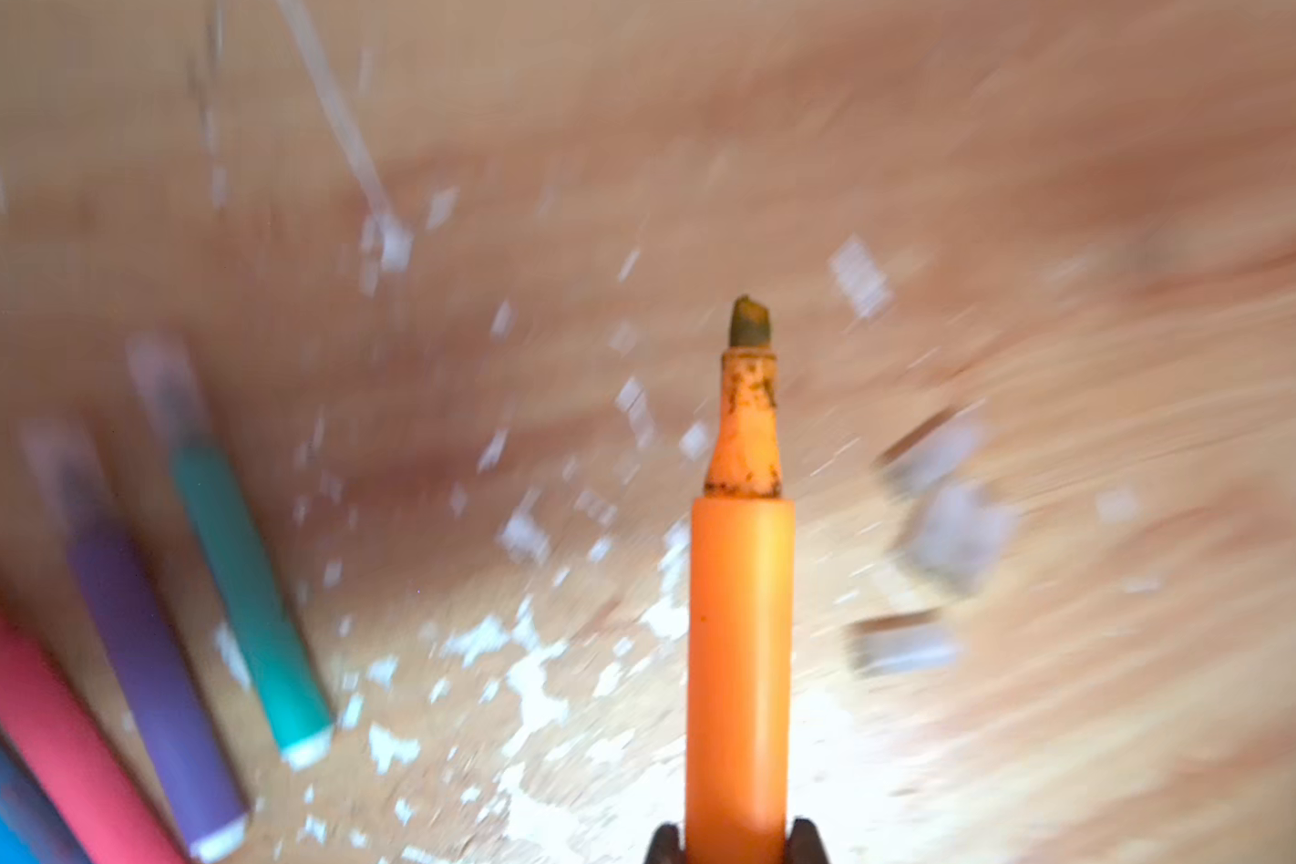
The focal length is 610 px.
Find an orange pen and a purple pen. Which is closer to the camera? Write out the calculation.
Orange pen: at (741, 518), depth: about 8.0 cm
Purple pen: at (176, 730), depth: about 19.0 cm
Compare the depths: 8.0 < 19.0
Answer: orange pen
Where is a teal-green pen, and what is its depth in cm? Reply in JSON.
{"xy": [298, 712], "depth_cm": 19.6}
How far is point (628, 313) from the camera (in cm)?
23.2
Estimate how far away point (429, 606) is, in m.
0.213
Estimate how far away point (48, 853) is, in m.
0.182
